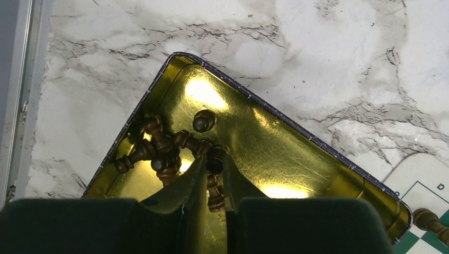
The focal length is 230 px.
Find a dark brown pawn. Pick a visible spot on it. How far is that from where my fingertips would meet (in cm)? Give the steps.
Where the fingertips would meet: pixel (215, 158), depth ~ 14.9 cm
Dark brown pawn: pixel (144, 153), depth ~ 15.9 cm
Ahead = object depth - fingertip depth = 15.9 - 14.9 = 1.0 cm
Right of the fingertips ~ -5.0 cm
Down from the fingertips ~ -0.3 cm
Total distance = sqrt(ahead**2 + right**2 + down**2) = sqrt(1.0**2 + (-5.0)**2 + (-0.3)**2) = 5.1 cm
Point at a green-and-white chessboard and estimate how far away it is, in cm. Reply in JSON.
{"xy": [418, 178], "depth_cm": 18.1}
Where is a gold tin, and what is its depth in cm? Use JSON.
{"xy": [295, 168], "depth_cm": 18.0}
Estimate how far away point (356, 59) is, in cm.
16.8
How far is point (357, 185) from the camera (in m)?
0.177
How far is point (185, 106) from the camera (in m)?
0.174
